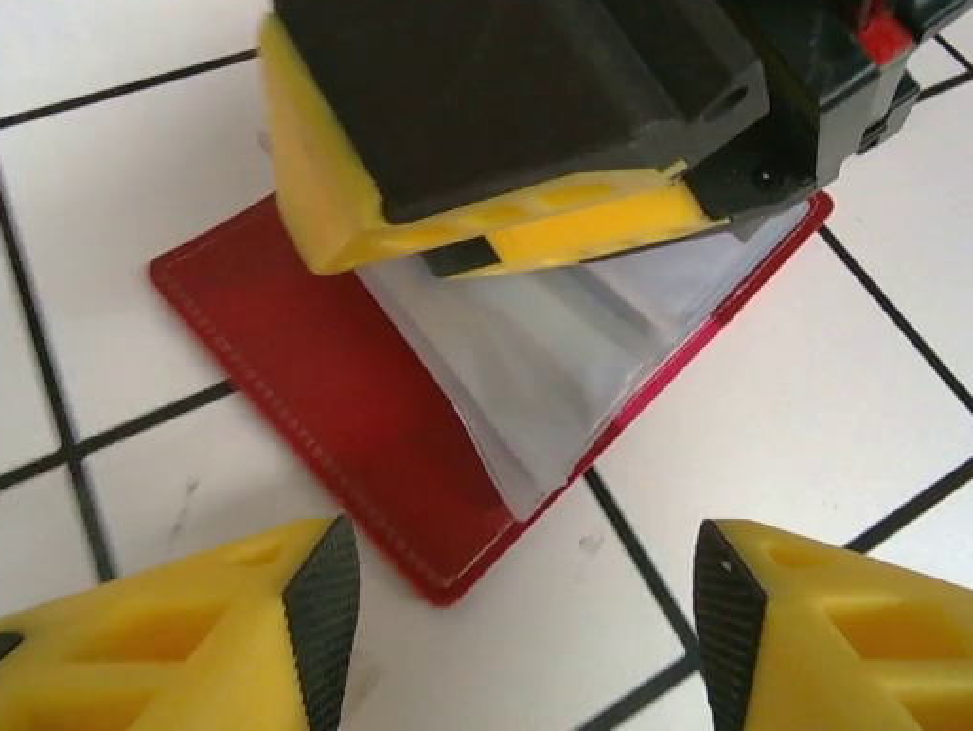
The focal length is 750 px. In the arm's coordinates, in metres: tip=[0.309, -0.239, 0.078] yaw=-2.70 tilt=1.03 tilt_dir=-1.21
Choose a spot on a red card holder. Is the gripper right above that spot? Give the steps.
Red card holder: at (305, 343)
Going straight down, the gripper lands at: (477, 629)
Gap right in the picture ≈ -0.043 m
Gap up in the picture ≈ 0.060 m
Picture right, in the arm's axes = (cos(yaw), sin(yaw)) = (cos(-2.70), sin(-2.70)) = (-0.904, -0.427)
Picture up, in the arm's axes = (-sin(yaw), cos(yaw)) = (0.427, -0.904)
Move = gap right · picture right + gap up · picture up = -0.043 · (-0.904, -0.427) + 0.060 · (0.427, -0.904) = (0.064, -0.036) m
New position = tip + move = (0.309, -0.239) + (0.064, -0.036) = (0.373, -0.275) m
Distance to move = √(0.064² + (-0.036)²) = 0.073 m
Lined up (within 0.02 m)? 0.073 ≥ 0.02, so no
